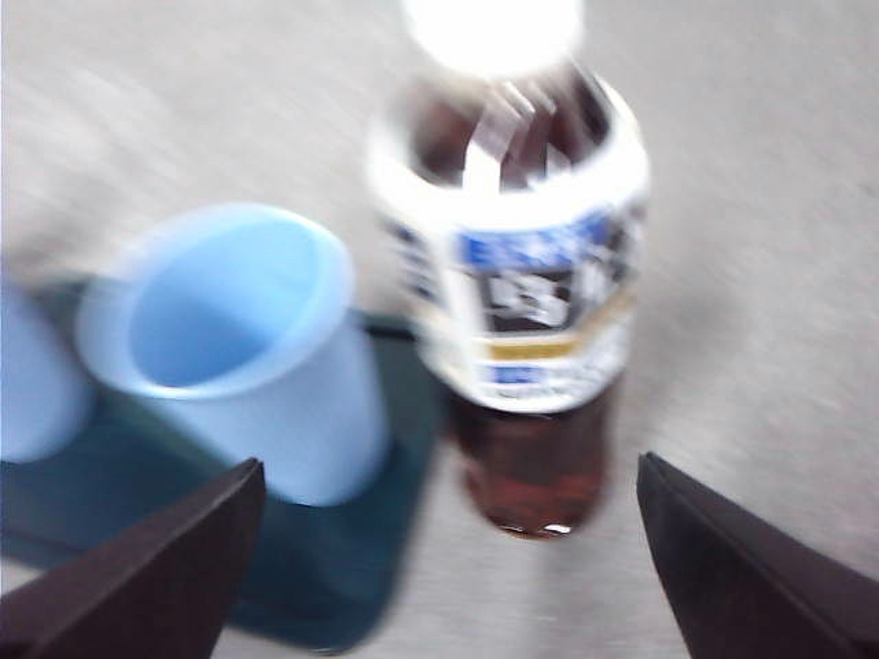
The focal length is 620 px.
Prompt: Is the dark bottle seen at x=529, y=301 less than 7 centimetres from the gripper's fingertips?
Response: yes

